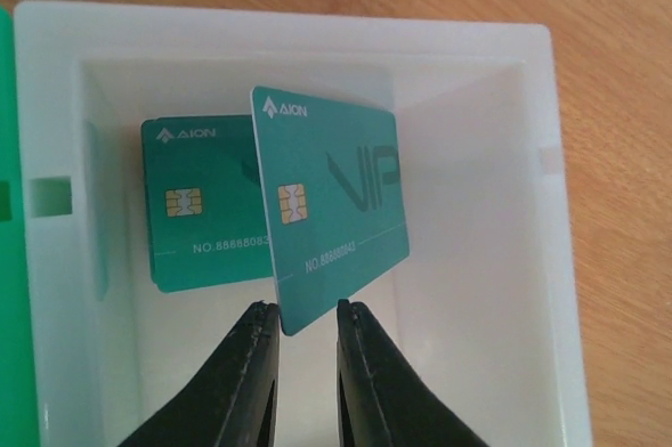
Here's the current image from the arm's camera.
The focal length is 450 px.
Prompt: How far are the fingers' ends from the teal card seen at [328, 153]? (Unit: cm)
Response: 4.6 cm.

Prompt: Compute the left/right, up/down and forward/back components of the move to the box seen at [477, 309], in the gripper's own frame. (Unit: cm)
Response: 5.0 cm right, then 2.4 cm down, then 3.1 cm forward.

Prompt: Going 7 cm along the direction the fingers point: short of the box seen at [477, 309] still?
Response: No.

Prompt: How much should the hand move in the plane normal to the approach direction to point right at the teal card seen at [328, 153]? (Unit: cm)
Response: 0.5 cm right, then 2.4 cm up.

